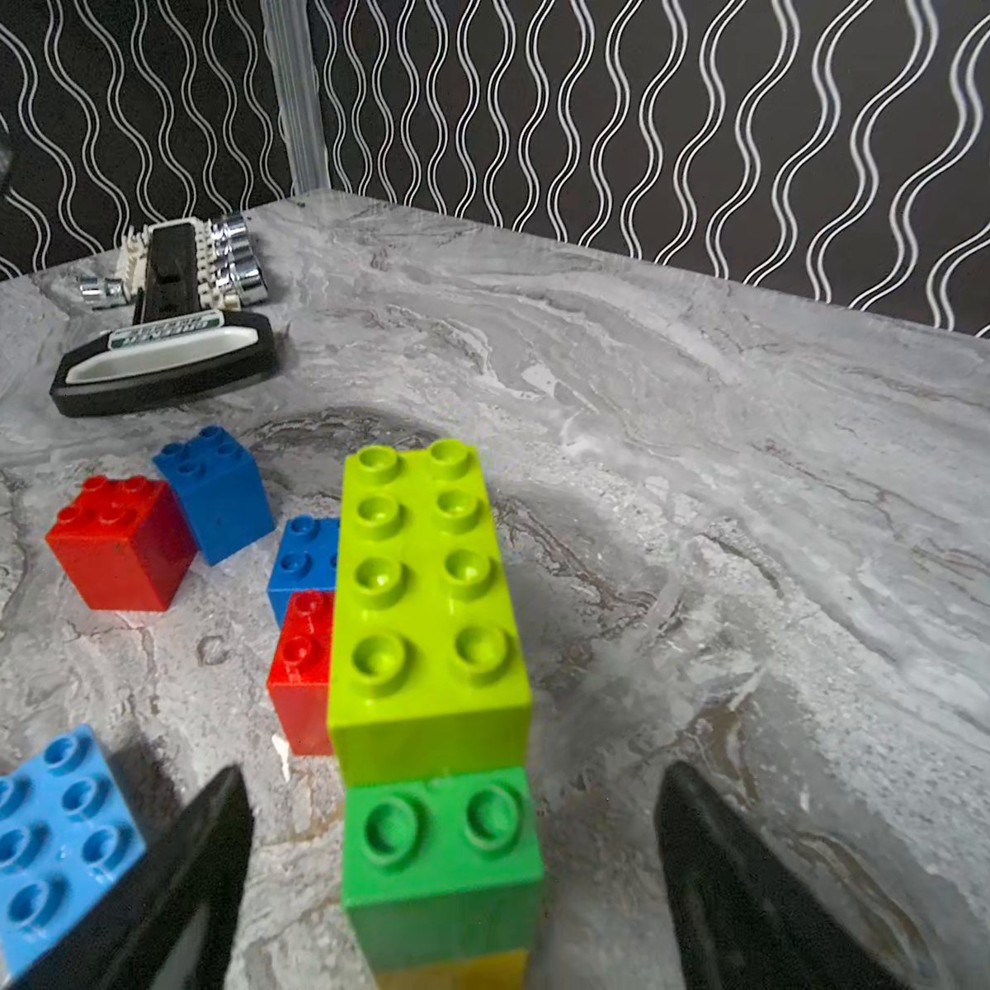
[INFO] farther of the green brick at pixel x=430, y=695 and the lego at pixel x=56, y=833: The lego.
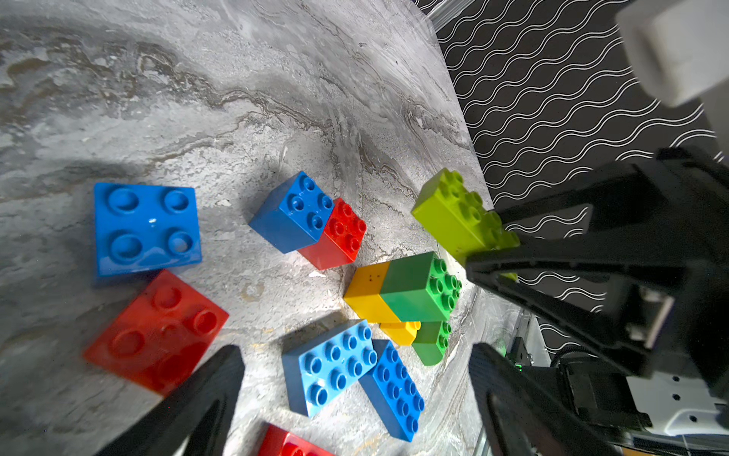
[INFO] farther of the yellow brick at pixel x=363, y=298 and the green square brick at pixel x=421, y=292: The yellow brick.
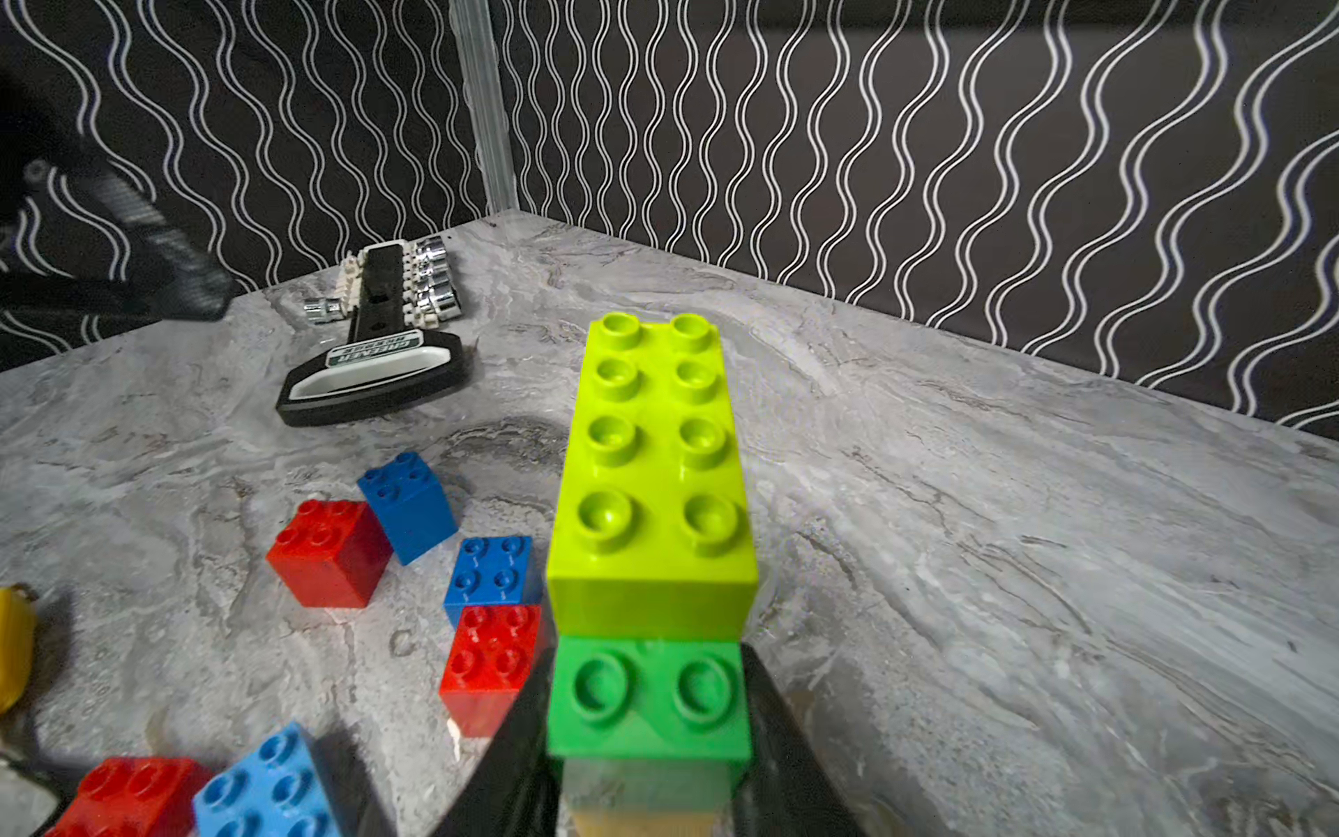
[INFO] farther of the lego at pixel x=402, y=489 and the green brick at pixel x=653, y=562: The lego.
